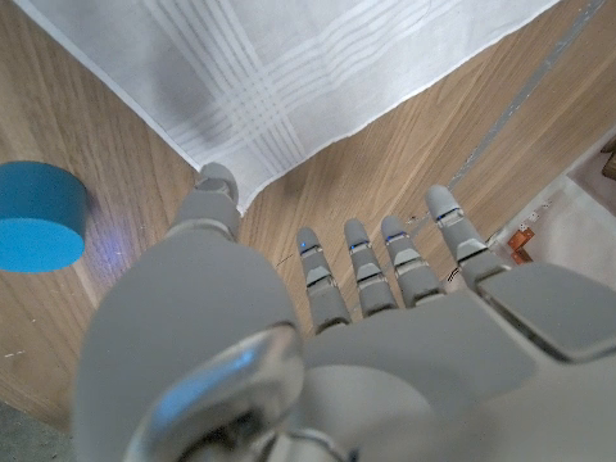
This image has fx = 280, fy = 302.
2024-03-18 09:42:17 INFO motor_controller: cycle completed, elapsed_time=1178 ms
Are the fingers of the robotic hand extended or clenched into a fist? Extended, not clenched
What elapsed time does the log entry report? The log entry reports an elapsed time of 1178 ms.
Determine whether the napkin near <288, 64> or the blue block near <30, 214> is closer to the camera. The blue block
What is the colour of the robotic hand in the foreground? The robotic hand is grey.
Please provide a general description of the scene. A grey robotic hand reaches over a wooden surface towards the corner of a white cloth with a pattern of stripes. A blue cylindrical object rests on the surface to the left. Part of a pale area with some reddish-brown items is visible beyond the surface at the right.
